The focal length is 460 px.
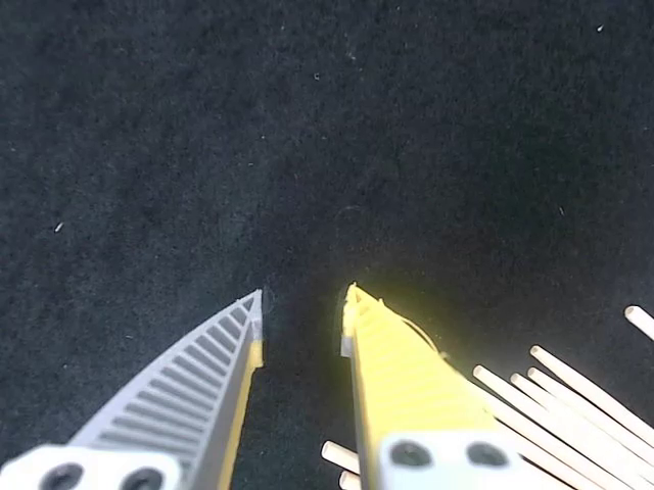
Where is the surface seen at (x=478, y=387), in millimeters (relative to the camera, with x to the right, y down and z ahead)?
(56, 51, 160)

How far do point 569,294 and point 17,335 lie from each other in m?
0.18

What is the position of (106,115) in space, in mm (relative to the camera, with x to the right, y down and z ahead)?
(-65, -38, 146)

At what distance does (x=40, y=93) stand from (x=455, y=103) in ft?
0.43

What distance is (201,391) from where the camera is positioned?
3.67 inches

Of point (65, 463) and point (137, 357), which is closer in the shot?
point (65, 463)

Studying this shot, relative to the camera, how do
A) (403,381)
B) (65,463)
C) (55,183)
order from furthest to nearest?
(55,183), (403,381), (65,463)

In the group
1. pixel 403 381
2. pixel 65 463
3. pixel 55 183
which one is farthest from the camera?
pixel 55 183

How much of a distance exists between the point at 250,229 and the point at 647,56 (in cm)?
14.9

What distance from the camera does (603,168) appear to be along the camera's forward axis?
6.32 inches

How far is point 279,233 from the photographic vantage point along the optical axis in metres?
0.15

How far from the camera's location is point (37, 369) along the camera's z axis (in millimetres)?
147

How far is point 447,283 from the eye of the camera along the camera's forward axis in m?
0.16

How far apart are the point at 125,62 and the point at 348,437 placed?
141 mm

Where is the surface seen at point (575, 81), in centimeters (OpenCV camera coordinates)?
(8.8, -5.4, 15.8)

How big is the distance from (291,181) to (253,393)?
0.232ft

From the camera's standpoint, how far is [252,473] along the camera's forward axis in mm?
154

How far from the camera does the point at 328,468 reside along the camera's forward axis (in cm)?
15.6

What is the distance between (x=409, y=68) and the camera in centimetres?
15.3

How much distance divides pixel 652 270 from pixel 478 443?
12.9 centimetres

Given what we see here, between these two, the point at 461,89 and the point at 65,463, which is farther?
the point at 461,89

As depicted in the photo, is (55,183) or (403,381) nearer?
(403,381)

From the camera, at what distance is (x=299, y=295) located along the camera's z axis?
0.15m
